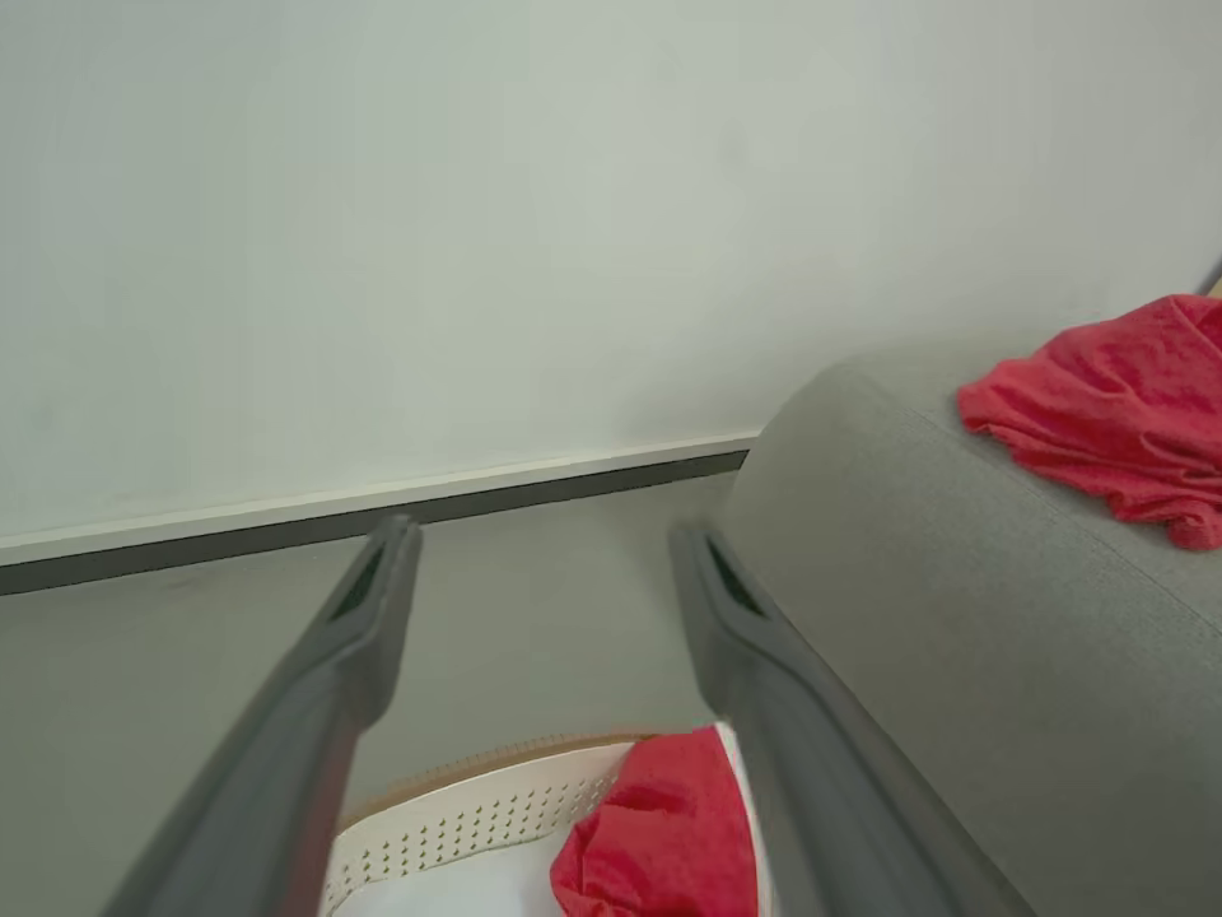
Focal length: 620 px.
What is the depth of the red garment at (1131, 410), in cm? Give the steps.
Physical span ~ 14.9 cm
Edges: (1087, 492), (1195, 296)
Span in pixels = sqrt((1195 - 1087)**2 + (492 - 296)**2) = 224 px
Depth = focal length * physical span / span in pixels = 620 * 14.9 / 224 = 41.2 cm
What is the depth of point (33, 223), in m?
0.426
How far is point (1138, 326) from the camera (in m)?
0.401
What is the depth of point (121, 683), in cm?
55.0
